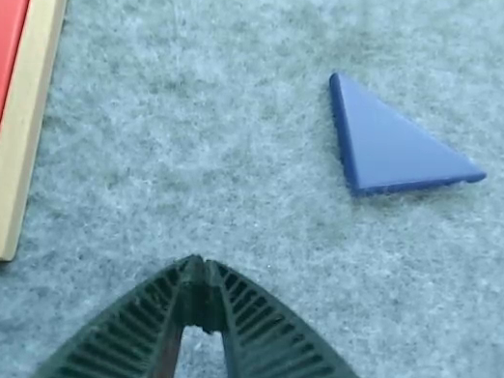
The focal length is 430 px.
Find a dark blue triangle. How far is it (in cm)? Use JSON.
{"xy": [384, 143], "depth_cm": 15.5}
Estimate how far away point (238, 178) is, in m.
0.156
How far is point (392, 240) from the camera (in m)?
0.154
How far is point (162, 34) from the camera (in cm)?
17.0
